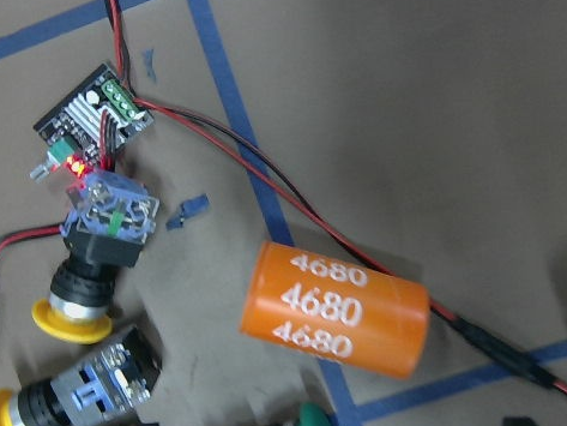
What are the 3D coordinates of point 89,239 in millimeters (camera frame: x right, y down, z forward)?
(-89, 12, 254)

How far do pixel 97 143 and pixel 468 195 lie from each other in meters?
0.187

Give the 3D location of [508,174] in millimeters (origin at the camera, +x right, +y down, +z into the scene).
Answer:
(112, -19, 278)

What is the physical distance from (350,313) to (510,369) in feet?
0.326

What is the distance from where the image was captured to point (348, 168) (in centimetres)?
28.2

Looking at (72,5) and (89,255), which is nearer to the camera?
(89,255)

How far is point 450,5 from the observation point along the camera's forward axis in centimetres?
27.3

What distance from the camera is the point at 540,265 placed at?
0.921 feet

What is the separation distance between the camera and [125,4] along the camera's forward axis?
0.281m

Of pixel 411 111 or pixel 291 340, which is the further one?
pixel 411 111

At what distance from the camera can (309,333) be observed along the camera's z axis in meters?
0.245

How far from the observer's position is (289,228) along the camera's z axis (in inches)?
11.29

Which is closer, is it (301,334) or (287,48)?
(301,334)

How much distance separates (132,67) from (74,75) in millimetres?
30

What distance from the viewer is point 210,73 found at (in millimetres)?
282

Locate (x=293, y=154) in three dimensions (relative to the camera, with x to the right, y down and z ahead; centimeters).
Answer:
(0.5, -3.0, 28.3)

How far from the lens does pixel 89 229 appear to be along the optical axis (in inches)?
9.94

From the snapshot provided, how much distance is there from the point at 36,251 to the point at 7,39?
11.0 cm

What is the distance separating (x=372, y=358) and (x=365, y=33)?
156 mm

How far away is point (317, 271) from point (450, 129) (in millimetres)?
100

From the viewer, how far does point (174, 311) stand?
29.4 centimetres
